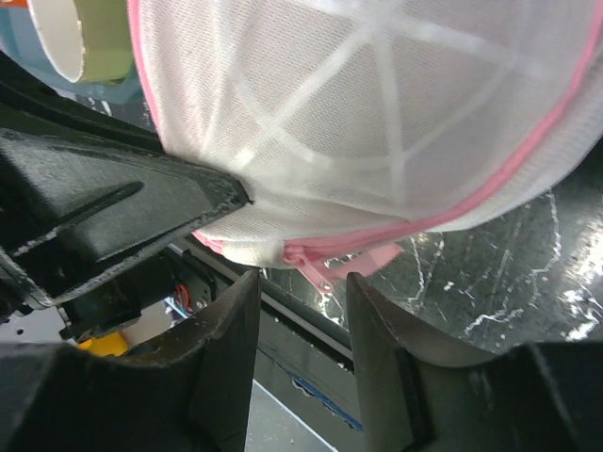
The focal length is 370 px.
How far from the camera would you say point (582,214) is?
7.3 inches.
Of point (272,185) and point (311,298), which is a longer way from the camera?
Point (311,298).
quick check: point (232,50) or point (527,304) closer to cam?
Point (232,50).
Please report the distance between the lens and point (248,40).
4.1 inches.
